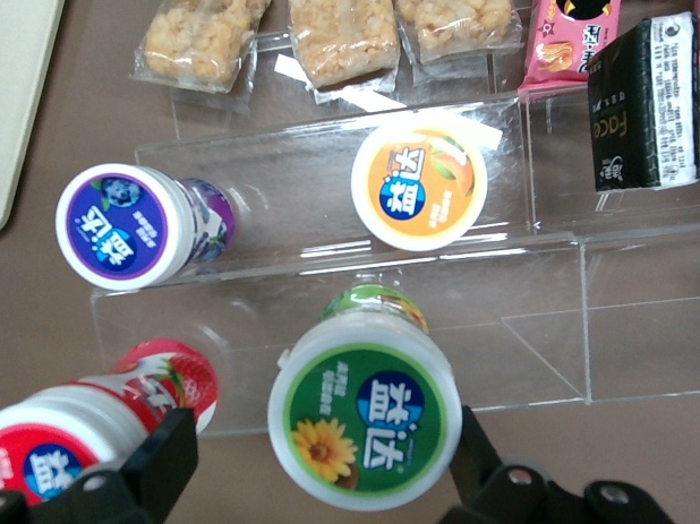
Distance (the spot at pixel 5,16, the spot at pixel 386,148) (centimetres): 37.0
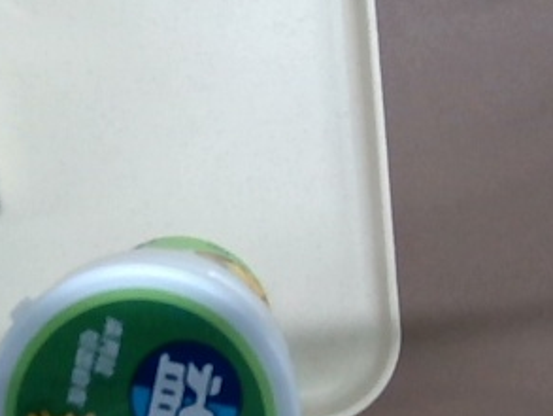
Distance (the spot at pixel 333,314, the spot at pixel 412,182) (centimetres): 5.9
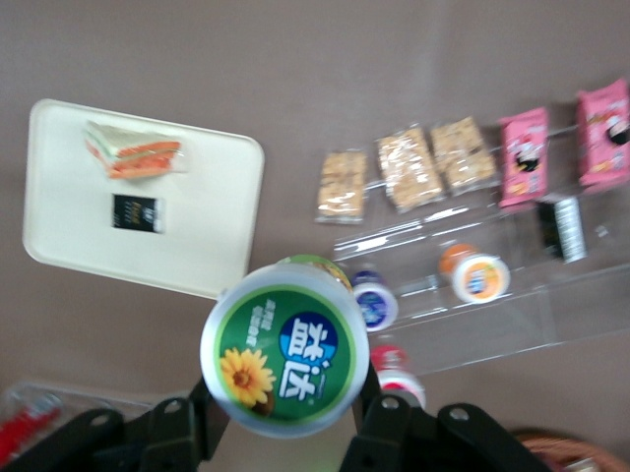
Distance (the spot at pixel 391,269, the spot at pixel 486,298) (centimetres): 18.7
